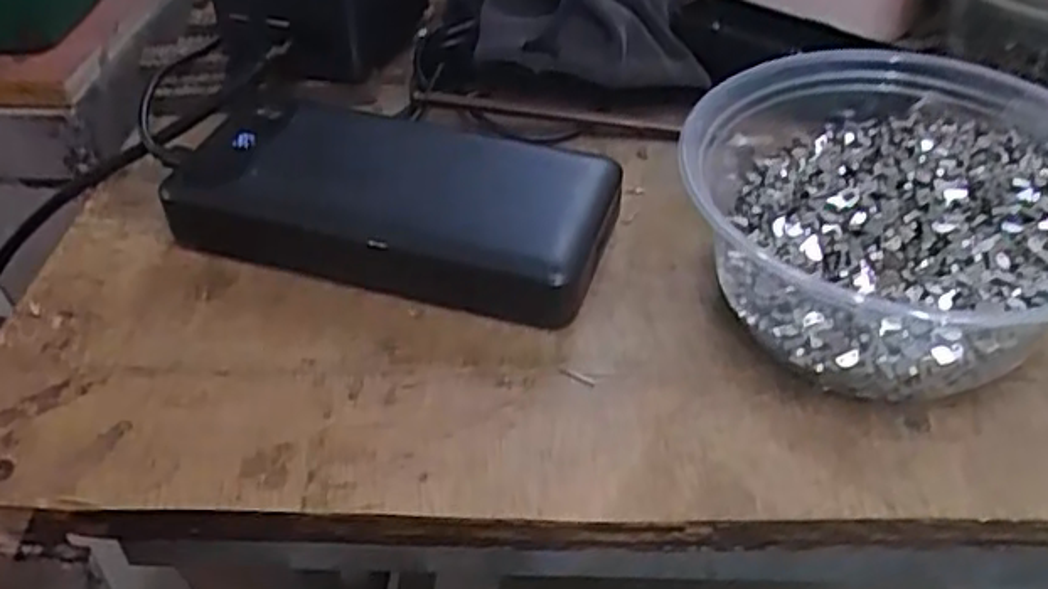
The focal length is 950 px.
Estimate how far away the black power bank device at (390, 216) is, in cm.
34.8
